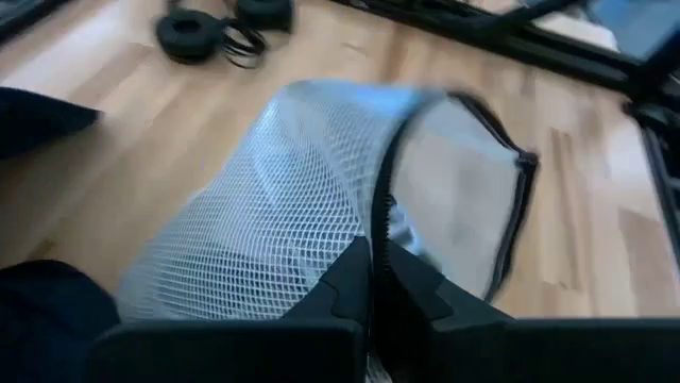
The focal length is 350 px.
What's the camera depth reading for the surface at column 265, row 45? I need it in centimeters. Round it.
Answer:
43
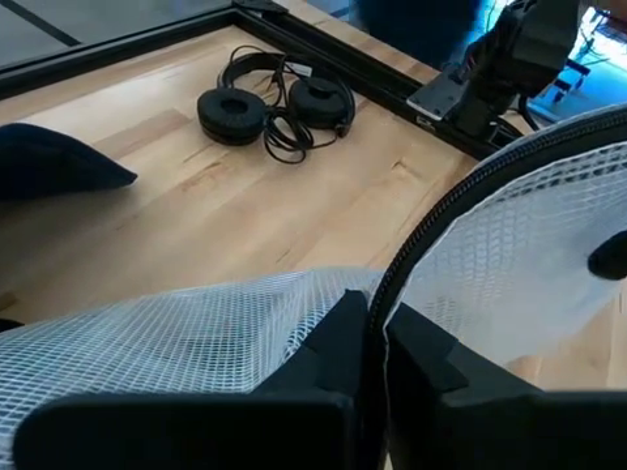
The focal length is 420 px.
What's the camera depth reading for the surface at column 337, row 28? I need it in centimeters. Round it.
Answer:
68
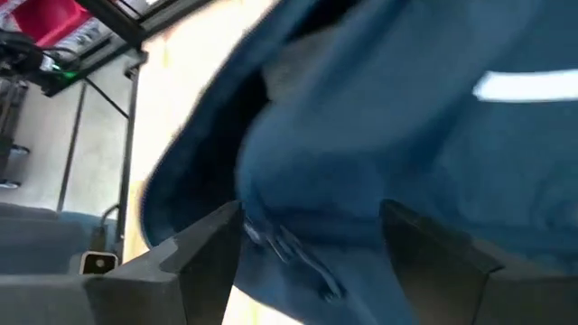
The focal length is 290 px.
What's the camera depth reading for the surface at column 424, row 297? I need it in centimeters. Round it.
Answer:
8
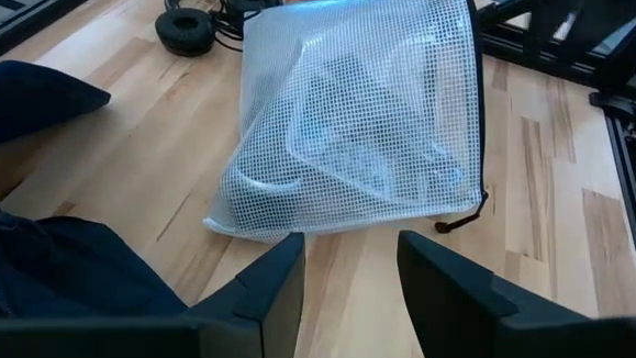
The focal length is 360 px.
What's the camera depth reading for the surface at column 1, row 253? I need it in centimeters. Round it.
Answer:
18
